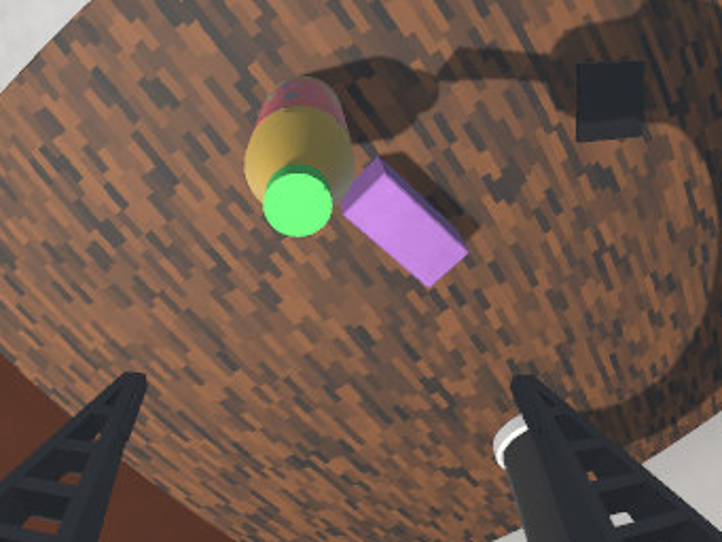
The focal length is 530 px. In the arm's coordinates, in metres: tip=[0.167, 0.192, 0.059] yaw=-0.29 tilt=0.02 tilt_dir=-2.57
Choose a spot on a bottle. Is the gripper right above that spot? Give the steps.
Bottle: pixel (299, 147)
Spot straight below the gripper: (323, 215)
Offset right in the picture ≈ -0.012 m
Offset up in the picture ≈ 0.023 m
Picture right, in the arm's axes = (cos(yaw), sin(yaw)) = (cos(-0.29), sin(-0.29)) = (0.958, -0.286)
Picture up, in the arm's axes = (-sin(yaw), cos(yaw)) = (0.286, 0.958)
Move = offset right × picture right + offset up × picture up = -0.012 × (0.958, -0.286) + 0.023 × (0.286, 0.958) = (-0.005, 0.025) m
Goal = tip + move = (0.167, 0.192) + (-0.005, 0.025) = (0.162, 0.217) m
Distance to move = √((-0.005)² + 0.025²) = 0.025 m
Lined up (within 0.02 m)? 0.025 ≥ 0.02, so no
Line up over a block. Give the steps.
Block: pixel (403, 223)
Spot straight below the gripper: (323, 215)
Offset right in the picture ≈ 0.062 m
Offset up in the picture ≈ -0.062 m
Picture right, in the arm's axes = (cos(yaw), sin(yaw)) = (cos(-0.29), sin(-0.29)) = (0.958, -0.286)
Picture up, in the arm's axes = (-sin(yaw), cos(yaw)) = (0.286, 0.958)
Move = offset right × picture right + offset up × picture up = 0.062 × (0.958, -0.286) + (-0.062) × (0.286, 0.958) = (0.042, -0.077) m
Goal = tip + move = (0.167, 0.192) + (0.042, -0.077) = (0.209, 0.115) m
Distance to move = √(0.042² + (-0.077)²) = 0.088 m
Already lined up (within 0.02 m)? 0.088 ≥ 0.02, so no
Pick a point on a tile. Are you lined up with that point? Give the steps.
Tile: pixel (608, 100)
Spot straight below the gripper: (323, 215)
Offset right in the picture ≈ 0.234 m
Offset up in the picture ≈ 0.034 m
Picture right, in the arm's axes = (cos(yaw), sin(yaw)) = (cos(-0.29), sin(-0.29)) = (0.958, -0.286)
Picture up, in the arm's axes = (-sin(yaw), cos(yaw)) = (0.286, 0.958)
Move = offset right × picture right + offset up × picture up = 0.234 × (0.958, -0.286) + 0.034 × (0.286, 0.958) = (0.234, -0.034) m
Goal = tip + move = (0.167, 0.192) + (0.234, -0.034) = (0.401, 0.158) m
Distance to move = √(0.234² + (-0.034)²) = 0.236 m
Lined up (within 0.02 m)? 0.236 ≥ 0.02, so no
